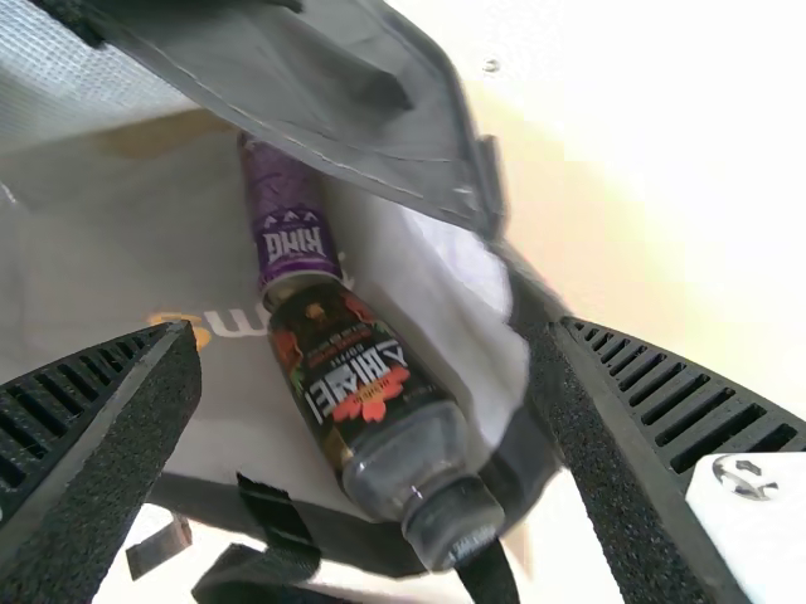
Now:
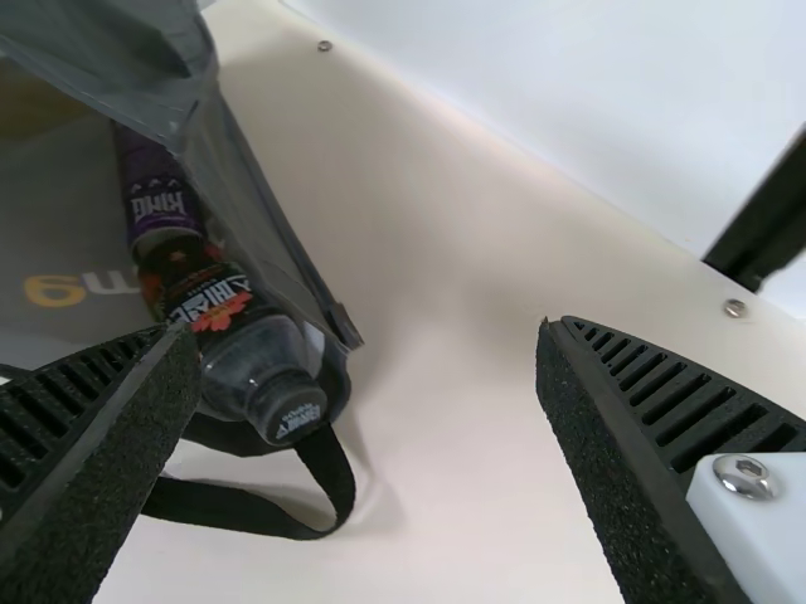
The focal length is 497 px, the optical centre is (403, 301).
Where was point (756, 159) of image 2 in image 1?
out of view
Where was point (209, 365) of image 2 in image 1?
[362, 465]
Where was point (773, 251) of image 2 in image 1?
out of view
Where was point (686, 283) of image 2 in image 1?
out of view
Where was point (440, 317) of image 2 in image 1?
hidden
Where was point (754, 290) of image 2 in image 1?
out of view
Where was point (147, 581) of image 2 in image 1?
out of view
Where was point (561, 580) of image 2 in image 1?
out of view
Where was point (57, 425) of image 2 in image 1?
on the gripper
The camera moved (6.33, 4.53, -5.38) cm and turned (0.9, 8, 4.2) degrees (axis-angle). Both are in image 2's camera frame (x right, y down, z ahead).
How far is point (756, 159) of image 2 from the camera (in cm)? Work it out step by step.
In image 1: out of view, so can't triangulate
Estimated depth ≈ 27.0 cm
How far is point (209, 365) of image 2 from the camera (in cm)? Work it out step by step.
In image 1: (362, 465)
Lens distortion: small
With the camera's turn undone = (362, 465) rotated by (-0.9, -8, -4.2) degrees = (303, 482)
Shift in y = 482 − 365 = 117 px
Pixels from centre = 482 − 301 = 181 px
Depth = (focal length × move down − pixels from centre × move ahead) ÷ shift = (497 × 4.53 − 181 × (-5.38)) ÷ 117 = (2251.41 − (-973.78)) ÷ 117 = 3225.19 ÷ 117 = 27.6 cm
